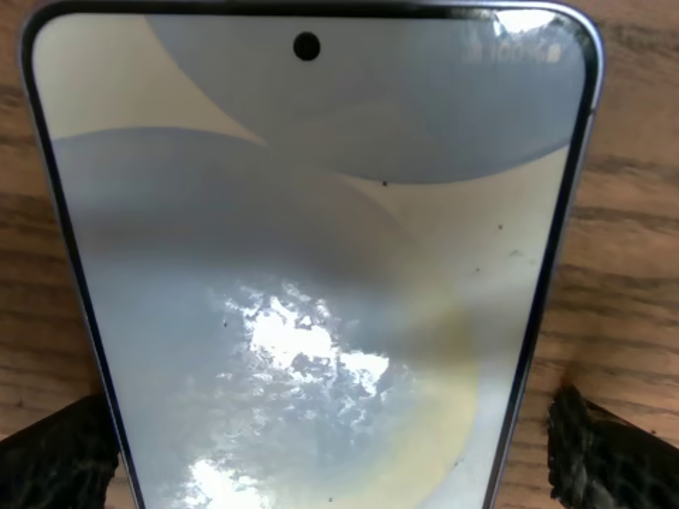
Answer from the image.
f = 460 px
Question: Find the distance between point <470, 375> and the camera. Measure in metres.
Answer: 0.090

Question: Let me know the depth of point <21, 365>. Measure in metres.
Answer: 0.091

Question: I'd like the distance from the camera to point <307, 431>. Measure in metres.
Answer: 0.095

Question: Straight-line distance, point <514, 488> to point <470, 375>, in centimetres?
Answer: 3.9

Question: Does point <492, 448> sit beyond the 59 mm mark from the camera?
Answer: Yes.

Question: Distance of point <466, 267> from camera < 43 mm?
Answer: No.

